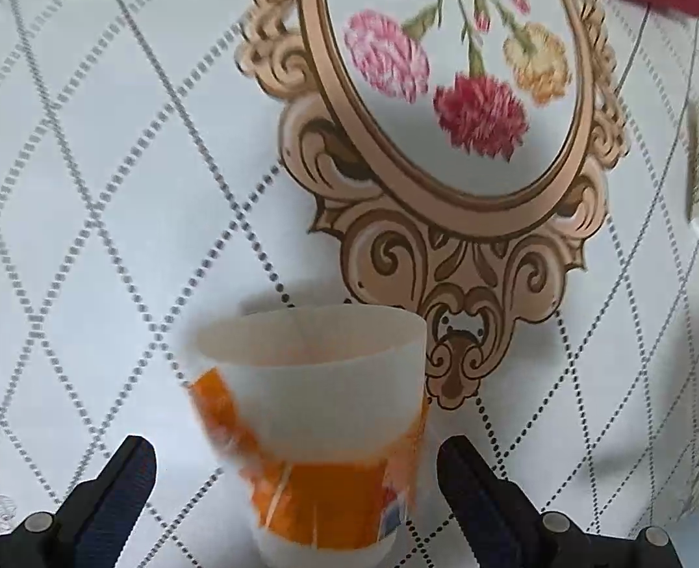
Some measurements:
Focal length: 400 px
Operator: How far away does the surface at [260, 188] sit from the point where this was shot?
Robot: 16.6 cm
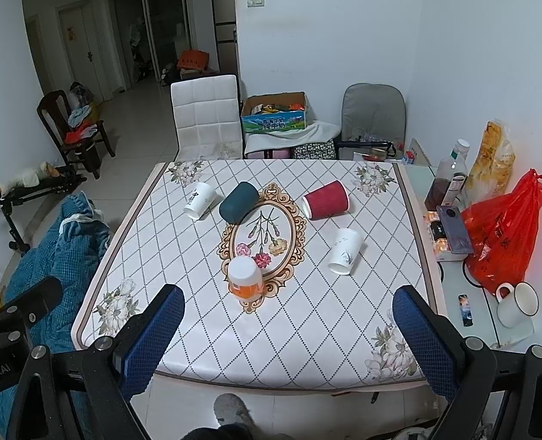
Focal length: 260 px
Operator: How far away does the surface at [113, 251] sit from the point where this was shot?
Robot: 67.2 cm
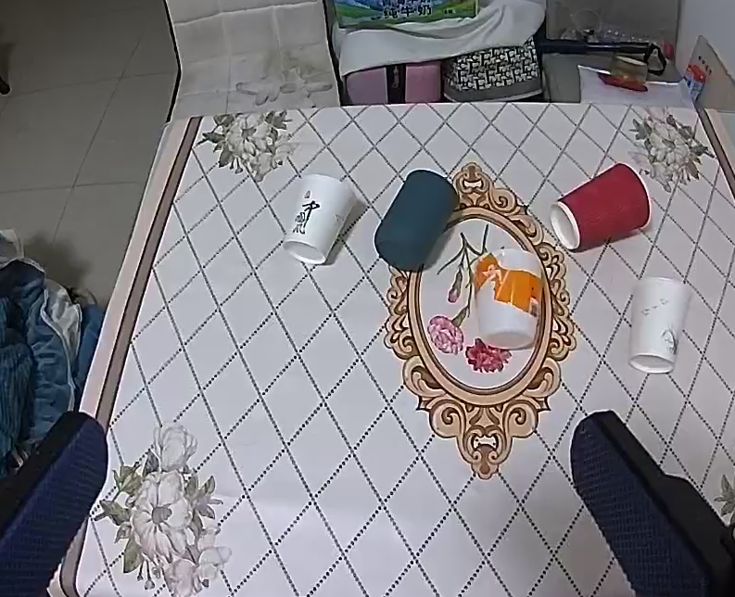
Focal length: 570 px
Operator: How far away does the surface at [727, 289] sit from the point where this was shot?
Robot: 64.0 cm
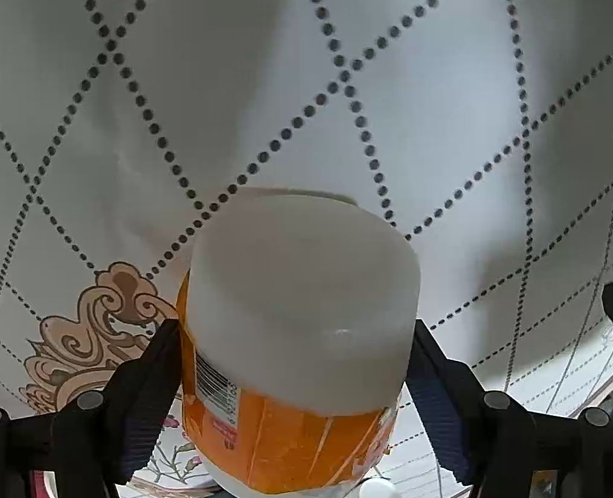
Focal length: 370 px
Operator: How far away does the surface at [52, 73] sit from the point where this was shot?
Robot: 8.1 cm
